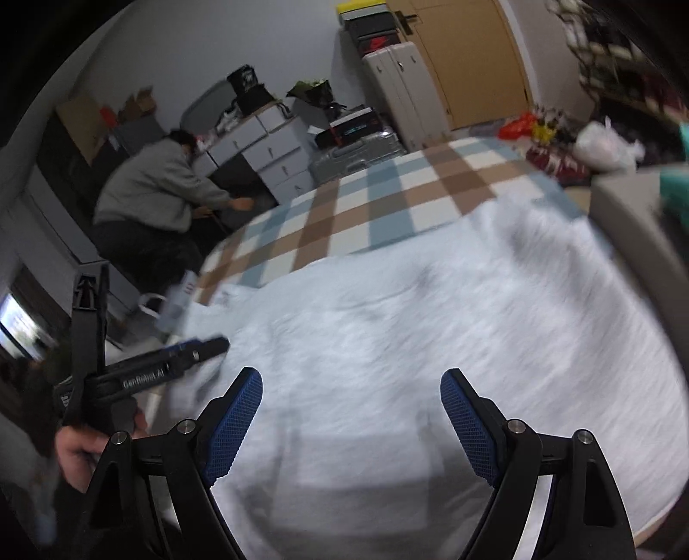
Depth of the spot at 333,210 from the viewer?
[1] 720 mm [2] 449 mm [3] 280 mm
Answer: 2
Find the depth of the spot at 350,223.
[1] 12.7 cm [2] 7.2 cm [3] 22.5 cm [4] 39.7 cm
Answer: 4
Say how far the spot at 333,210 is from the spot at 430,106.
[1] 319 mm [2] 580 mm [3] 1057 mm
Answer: 3
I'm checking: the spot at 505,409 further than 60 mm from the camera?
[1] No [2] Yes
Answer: 2
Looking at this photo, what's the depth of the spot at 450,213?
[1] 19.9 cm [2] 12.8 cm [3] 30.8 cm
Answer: 3
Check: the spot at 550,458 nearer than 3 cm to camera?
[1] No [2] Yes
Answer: 1
